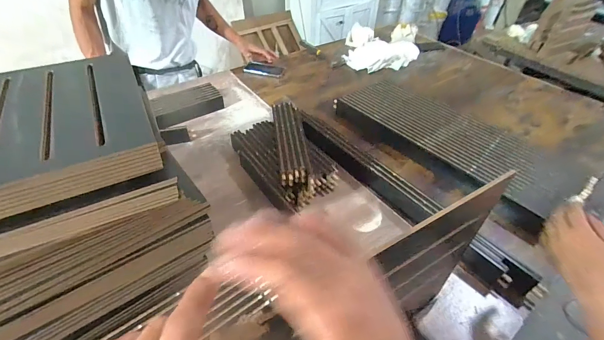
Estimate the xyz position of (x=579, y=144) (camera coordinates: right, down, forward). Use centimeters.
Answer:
(79.9, -7.3, 86.7)

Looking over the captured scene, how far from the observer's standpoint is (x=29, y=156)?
0.358 metres

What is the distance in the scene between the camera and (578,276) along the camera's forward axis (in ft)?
1.417

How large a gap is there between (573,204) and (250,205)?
2.013ft

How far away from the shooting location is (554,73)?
6.040 ft

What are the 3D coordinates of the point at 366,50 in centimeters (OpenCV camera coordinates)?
(28.8, -53.9, 135.2)

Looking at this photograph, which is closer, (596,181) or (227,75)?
(596,181)

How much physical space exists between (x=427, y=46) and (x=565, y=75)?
0.986 m

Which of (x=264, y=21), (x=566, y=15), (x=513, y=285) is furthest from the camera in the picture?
(x=264, y=21)

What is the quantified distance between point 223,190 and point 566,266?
2.254 ft

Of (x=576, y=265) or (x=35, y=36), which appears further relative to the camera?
(x=35, y=36)

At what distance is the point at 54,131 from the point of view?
1.276 ft

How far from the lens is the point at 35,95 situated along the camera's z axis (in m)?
0.449

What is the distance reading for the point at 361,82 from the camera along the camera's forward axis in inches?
46.26

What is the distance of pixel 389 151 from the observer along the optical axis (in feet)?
2.928

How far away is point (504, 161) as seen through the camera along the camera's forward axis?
2.510 feet

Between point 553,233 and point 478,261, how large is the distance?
162mm

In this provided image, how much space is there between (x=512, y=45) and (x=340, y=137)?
171.1 cm

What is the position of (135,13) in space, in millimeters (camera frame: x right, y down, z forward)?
(-561, -528, 1012)

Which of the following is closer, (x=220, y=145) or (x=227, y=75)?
(x=220, y=145)

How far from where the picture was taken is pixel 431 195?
0.782 meters

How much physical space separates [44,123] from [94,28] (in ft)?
2.731

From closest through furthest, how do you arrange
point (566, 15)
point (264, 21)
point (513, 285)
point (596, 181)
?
point (513, 285)
point (596, 181)
point (566, 15)
point (264, 21)
